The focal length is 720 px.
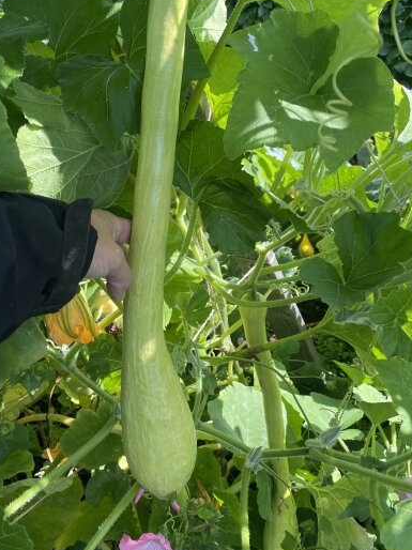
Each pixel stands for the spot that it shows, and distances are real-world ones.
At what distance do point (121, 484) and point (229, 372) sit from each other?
252 millimetres

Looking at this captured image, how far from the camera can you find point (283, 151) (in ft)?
4.19

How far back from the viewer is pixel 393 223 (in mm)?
705

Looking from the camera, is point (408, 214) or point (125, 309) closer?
point (125, 309)

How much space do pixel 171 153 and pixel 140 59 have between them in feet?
0.40

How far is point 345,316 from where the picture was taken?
0.77 meters

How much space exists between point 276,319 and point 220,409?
33cm

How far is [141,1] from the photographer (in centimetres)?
68

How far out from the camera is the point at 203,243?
3.21 ft

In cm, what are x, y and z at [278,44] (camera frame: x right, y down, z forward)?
(6, -20, 61)

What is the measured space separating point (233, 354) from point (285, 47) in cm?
52

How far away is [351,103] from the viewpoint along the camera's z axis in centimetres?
59

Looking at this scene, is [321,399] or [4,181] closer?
[4,181]

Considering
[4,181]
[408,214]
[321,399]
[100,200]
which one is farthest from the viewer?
[321,399]

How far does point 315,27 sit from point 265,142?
11cm

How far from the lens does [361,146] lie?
23.8 inches

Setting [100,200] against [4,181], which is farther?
[100,200]

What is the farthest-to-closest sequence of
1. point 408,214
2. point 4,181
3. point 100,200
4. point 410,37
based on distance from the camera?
point 410,37
point 408,214
point 100,200
point 4,181

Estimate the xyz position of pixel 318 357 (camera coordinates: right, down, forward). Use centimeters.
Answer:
(22, 16, 144)

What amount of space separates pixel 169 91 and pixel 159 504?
0.57 meters

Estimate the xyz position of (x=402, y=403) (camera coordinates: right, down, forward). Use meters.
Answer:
(0.18, 0.12, 0.68)

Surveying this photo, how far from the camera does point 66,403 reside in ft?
4.48

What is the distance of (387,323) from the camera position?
768mm
